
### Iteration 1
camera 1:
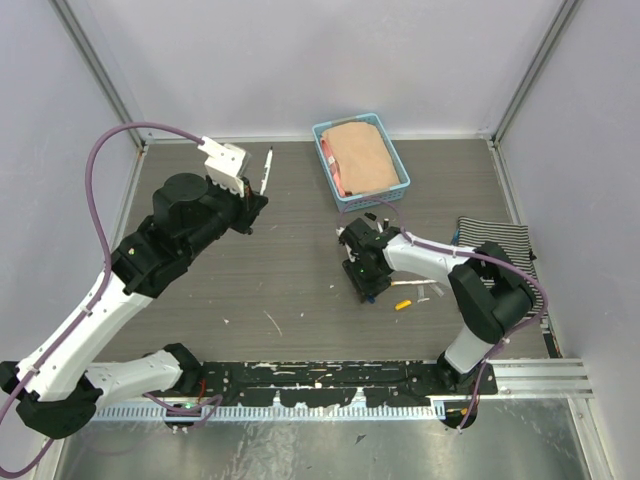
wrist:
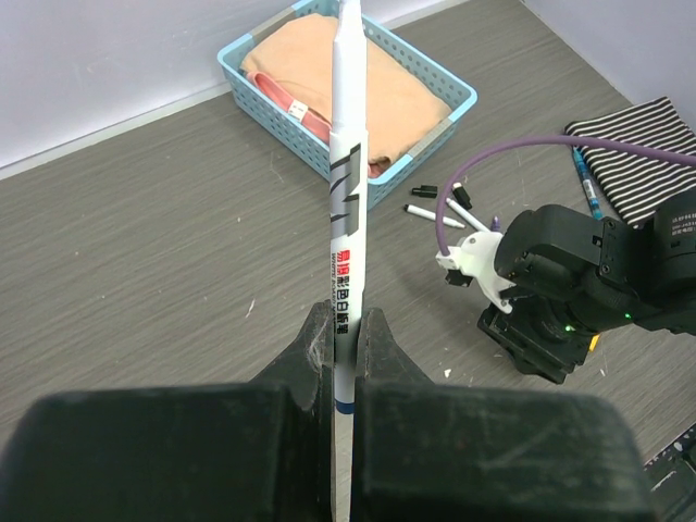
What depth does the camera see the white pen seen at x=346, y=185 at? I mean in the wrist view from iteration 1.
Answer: 111 millimeters
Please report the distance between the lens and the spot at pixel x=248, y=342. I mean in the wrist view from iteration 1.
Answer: 489 millimeters

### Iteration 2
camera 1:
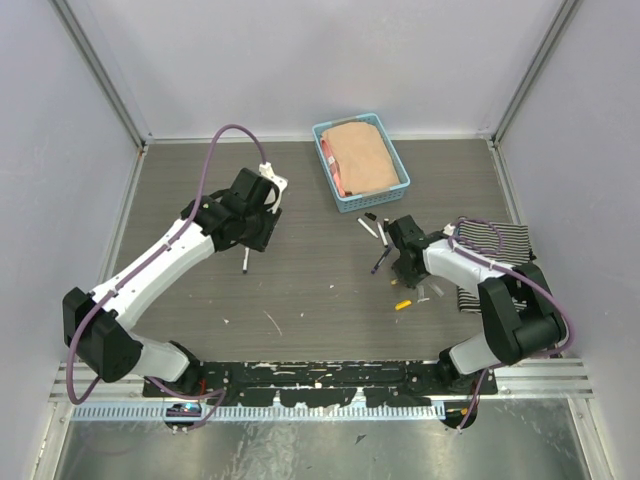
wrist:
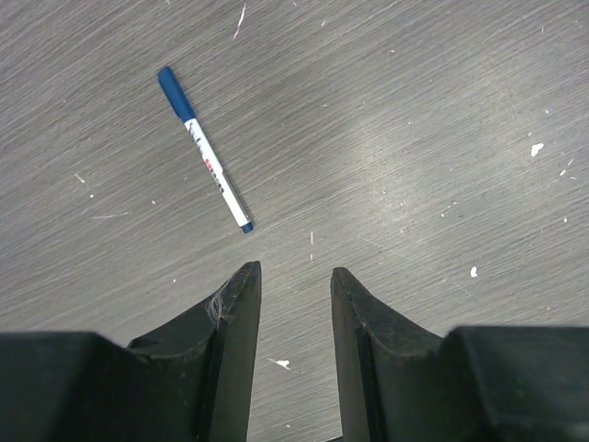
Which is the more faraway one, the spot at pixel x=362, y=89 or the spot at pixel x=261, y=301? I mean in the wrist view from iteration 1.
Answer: the spot at pixel x=261, y=301
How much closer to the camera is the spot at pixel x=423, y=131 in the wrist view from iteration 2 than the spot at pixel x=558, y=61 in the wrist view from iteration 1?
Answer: 422 millimeters
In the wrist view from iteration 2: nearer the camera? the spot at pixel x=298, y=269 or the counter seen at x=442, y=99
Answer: the counter seen at x=442, y=99
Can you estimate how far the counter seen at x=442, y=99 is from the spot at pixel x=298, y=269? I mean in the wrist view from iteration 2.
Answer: 176 millimeters
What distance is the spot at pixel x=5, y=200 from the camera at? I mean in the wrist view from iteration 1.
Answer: 548 millimeters
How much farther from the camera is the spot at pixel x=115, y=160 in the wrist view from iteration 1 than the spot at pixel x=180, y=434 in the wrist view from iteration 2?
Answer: 524 millimeters
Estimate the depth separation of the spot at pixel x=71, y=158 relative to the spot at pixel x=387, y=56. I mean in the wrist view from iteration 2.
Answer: 45 millimeters
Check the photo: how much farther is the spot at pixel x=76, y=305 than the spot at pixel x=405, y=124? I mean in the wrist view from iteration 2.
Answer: 74 millimeters
